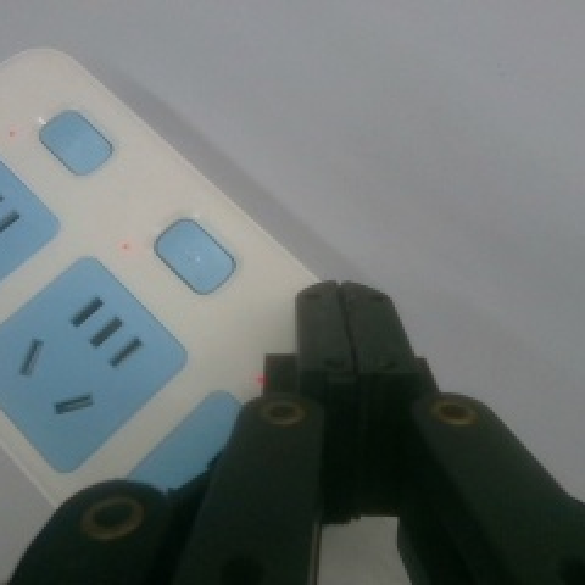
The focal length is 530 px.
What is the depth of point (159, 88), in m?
0.167
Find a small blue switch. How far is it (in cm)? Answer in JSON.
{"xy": [79, 145], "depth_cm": 12.7}
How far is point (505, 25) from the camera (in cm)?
17.9
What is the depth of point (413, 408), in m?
0.073
